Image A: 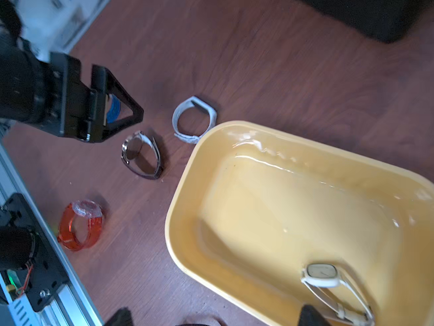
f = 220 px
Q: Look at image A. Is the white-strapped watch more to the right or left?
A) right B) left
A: A) right
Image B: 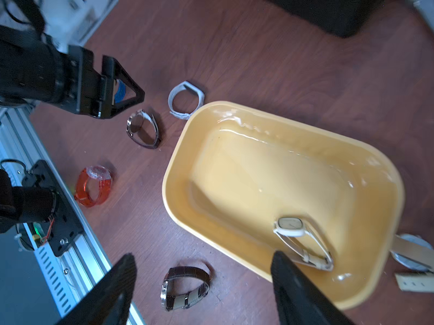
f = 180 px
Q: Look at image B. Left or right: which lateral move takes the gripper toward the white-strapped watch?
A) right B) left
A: A) right
